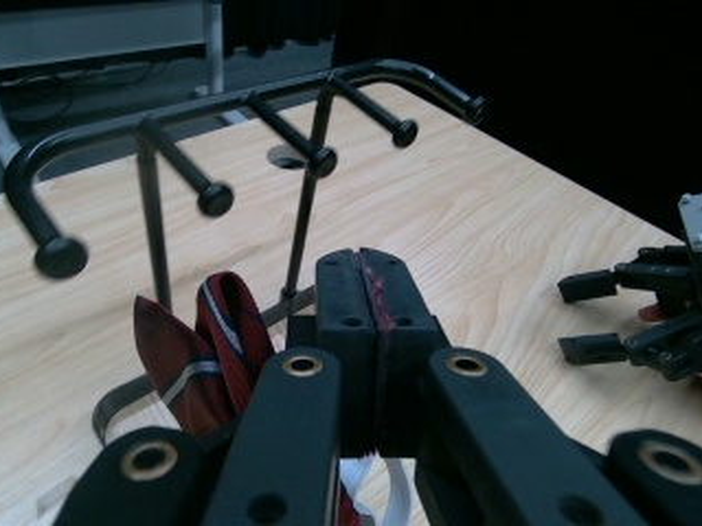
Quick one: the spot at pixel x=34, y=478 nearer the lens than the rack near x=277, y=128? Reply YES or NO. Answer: NO
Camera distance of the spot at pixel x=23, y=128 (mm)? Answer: 1507 millimeters
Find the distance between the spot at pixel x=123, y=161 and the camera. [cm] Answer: 44.9 centimeters
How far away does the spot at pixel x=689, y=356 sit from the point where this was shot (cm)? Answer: 31.1 centimeters
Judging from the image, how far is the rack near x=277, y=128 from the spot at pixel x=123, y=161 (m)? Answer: 0.339 meters
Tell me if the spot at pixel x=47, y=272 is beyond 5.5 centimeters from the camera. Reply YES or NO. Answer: YES
